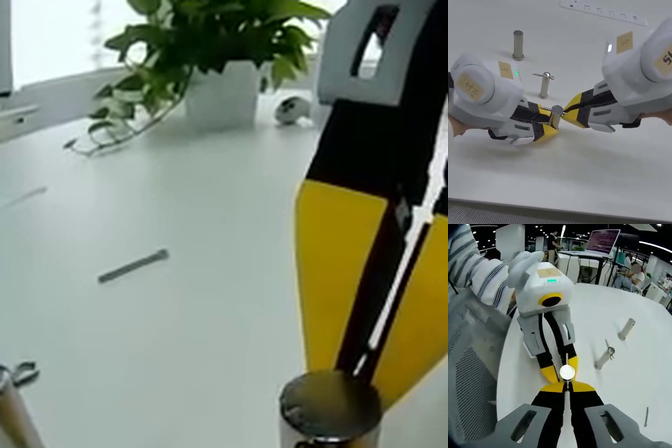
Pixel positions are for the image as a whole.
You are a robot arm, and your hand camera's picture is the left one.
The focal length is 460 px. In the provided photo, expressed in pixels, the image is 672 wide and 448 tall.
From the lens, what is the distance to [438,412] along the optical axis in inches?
5.84

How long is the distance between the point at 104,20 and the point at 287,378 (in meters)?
3.48

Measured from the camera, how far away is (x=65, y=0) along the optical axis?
3.24m

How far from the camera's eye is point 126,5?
2981 millimetres

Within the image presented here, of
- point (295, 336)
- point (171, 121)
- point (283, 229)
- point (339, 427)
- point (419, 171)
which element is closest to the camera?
point (339, 427)

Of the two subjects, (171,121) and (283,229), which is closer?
(283,229)

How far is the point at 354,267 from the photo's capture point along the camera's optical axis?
0.297 feet

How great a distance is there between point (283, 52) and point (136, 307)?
0.68 metres

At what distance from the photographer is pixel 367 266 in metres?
0.09

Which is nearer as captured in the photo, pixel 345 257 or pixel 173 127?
pixel 345 257

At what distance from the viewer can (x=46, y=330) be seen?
22.6cm

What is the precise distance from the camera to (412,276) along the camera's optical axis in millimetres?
83

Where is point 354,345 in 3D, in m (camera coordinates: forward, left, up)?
(0.090, -0.027, -0.025)

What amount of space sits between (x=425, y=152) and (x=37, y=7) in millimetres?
4184

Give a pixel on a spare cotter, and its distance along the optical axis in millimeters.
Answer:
(132, 264), 289 millimeters

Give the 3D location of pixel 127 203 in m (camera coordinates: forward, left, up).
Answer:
(0.427, 0.091, 0.022)

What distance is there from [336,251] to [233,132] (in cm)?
72.7

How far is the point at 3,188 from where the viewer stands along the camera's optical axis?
1.873 ft
